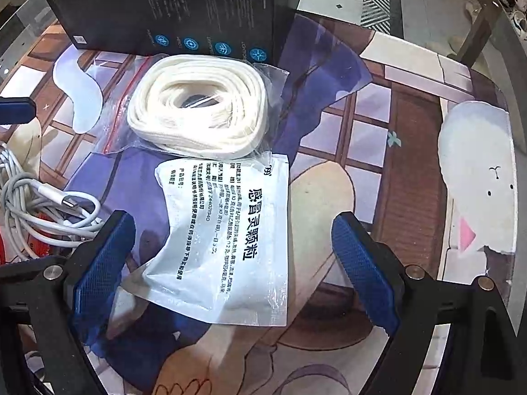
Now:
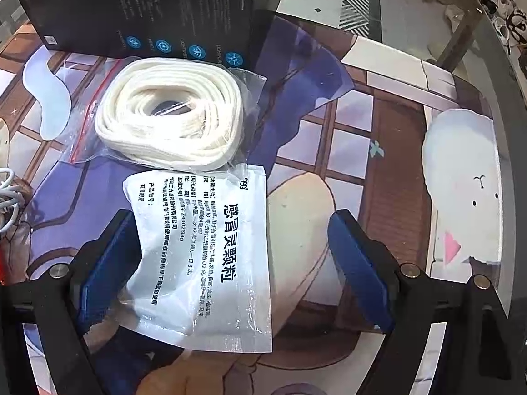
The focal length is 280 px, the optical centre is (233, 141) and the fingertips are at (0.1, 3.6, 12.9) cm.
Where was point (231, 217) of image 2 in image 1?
[255, 200]
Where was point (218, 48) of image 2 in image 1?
[243, 45]
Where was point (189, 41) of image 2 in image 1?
[215, 38]
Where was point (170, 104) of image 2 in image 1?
[199, 97]
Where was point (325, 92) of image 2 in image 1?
[345, 85]
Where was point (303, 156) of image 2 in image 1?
[324, 145]
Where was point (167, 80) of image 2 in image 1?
[195, 75]
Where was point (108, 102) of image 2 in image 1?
[140, 96]
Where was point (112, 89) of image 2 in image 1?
[143, 85]
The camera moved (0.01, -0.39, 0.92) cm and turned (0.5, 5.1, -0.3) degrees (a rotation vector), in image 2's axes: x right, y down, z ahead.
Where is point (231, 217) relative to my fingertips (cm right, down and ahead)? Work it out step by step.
Match in image 1: (255, 200)
Lens distortion: small
With the camera's turn undone = (255, 200) rotated by (-0.5, -5.1, 0.3) degrees = (230, 202)
Disparity in y = 202 - 217 = -15 px
Pixels from centre = 202 - 141 = 61 px
Depth = (focal length * move down - pixels from centre * move ahead) / disparity = (280 * (-0.39) - 61 * 0.92) / (-15) = (-109.2 - 56.12) / (-15) = -165.32 / (-15) = 11.0 cm
Right of the camera = (x - centre x) * depth / focal length = (231 - 233) * 11.0 / 280 = -0.1 cm
Down from the camera = (y - centre y) * depth / focal length = (217 - 141) * 11.0 / 280 = 3.0 cm
Offset = (right, down, depth) - fingertips = (-0.1, 3.0, 11.0) - (0.1, 3.6, 12.9) = (-0.2, -0.6, -1.9) cm
Would closing now pinch that exact spot? maybe
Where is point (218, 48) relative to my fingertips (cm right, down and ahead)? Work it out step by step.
Match in image 1: (243, 45)
Lens distortion: small
With the camera's turn undone = (243, 45) rotated by (-0.5, -5.1, 0.3) degrees = (219, 48)
Disparity in x = 219 - 218 = 1 px, too small to triangulate
Depth by eye ~ 14.1 cm
Right of the camera ~ -0.8 cm
Down from the camera ~ -4.9 cm
Offset = (right, down, depth) - fingertips = (-0.8, -4.9, 14.1) - (0.1, 3.6, 12.9) = (-0.9, -8.5, 1.2) cm
Would closing now pinch that exact spot? no
